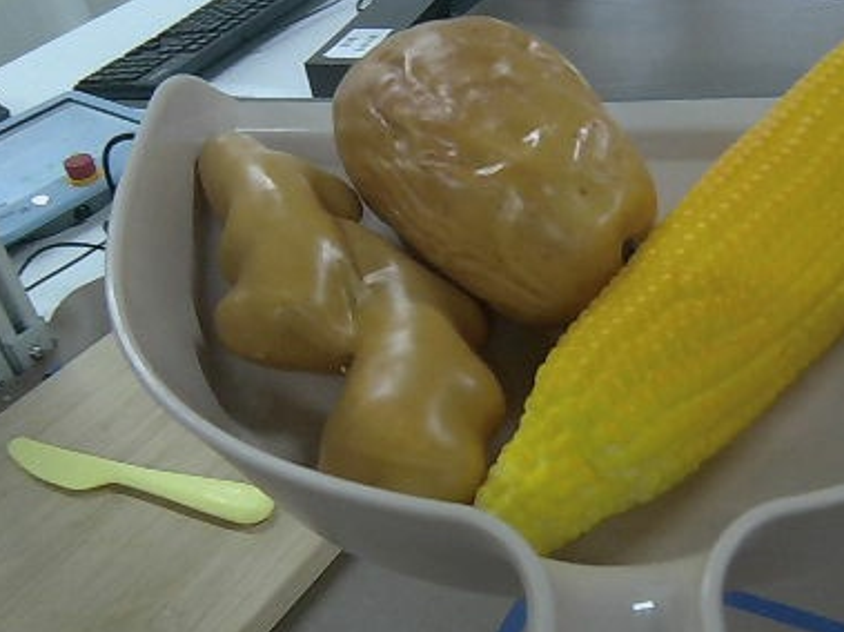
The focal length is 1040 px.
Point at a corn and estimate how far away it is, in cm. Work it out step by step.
Position in the image: (818, 205)
Opposite edges: (690, 192), (839, 333)
Span in the image = √((839 - 690)² + (333 - 192)²) = 205 px
True span ≈ 4.4 cm
Distance = focal length · true span / span in the image = 1040 · 4.4 / 205 = 22.3 cm
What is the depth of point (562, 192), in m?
0.215
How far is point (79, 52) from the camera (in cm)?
132.5
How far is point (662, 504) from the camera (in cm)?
20.4
